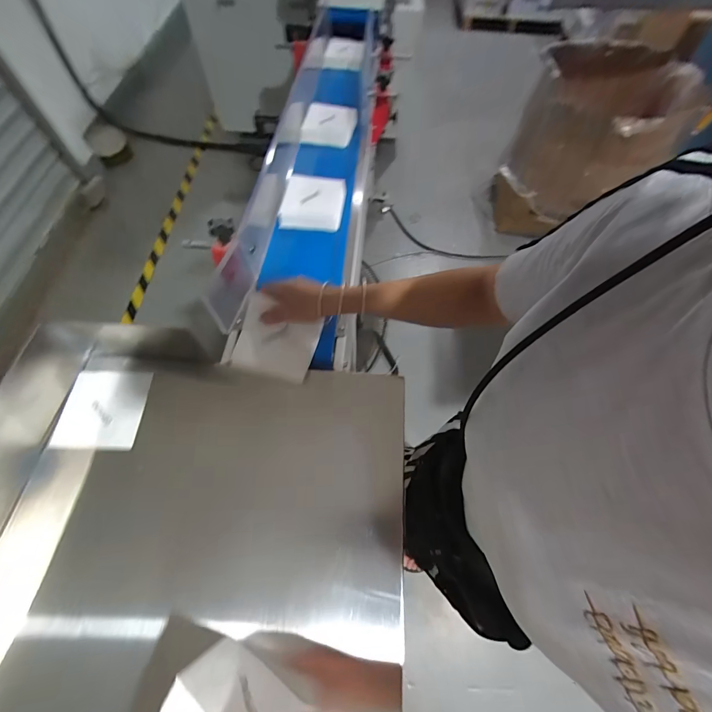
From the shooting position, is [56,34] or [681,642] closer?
[681,642]

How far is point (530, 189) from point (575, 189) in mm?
182

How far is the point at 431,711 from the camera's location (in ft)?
3.326

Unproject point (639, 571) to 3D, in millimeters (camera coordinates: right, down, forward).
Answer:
(147, 112, 180)

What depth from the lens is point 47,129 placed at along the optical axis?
175.5cm

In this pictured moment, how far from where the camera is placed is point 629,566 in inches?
7.26

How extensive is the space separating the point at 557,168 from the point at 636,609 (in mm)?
1819

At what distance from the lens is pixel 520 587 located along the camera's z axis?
9.22 inches

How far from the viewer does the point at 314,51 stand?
1014 millimetres

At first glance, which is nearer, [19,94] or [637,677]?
[637,677]

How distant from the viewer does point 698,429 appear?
0.167 m

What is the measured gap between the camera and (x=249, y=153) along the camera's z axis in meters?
2.188

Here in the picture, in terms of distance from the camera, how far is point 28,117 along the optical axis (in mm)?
1659

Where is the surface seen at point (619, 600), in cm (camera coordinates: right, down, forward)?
(14.2, 13.1, 18.7)

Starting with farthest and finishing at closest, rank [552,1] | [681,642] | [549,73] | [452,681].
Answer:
1. [549,73]
2. [552,1]
3. [452,681]
4. [681,642]

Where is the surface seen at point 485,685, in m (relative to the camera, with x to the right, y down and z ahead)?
(0.393, 0.998, 1.052)

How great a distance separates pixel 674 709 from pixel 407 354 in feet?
4.408

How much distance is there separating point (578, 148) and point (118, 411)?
190.4 cm

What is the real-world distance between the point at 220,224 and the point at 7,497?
18.61 inches

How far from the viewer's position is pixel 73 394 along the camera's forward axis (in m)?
0.520

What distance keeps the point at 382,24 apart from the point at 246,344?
127.5 centimetres

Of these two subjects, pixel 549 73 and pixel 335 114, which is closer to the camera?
pixel 335 114

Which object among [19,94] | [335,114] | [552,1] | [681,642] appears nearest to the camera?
[681,642]
